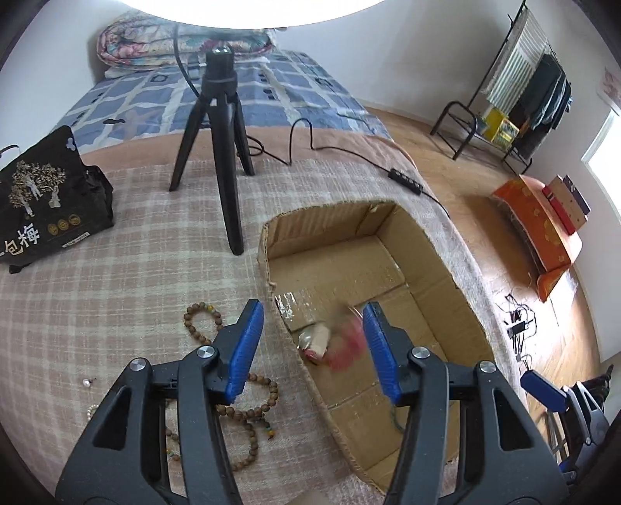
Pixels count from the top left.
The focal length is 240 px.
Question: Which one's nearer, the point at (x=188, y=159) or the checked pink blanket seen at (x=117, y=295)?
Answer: the checked pink blanket seen at (x=117, y=295)

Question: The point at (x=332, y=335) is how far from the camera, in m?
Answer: 0.214 m

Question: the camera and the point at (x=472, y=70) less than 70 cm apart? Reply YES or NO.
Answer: NO

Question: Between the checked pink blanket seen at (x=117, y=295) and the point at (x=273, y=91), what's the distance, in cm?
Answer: 61.8 cm

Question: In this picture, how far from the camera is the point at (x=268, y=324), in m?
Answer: 0.211 m

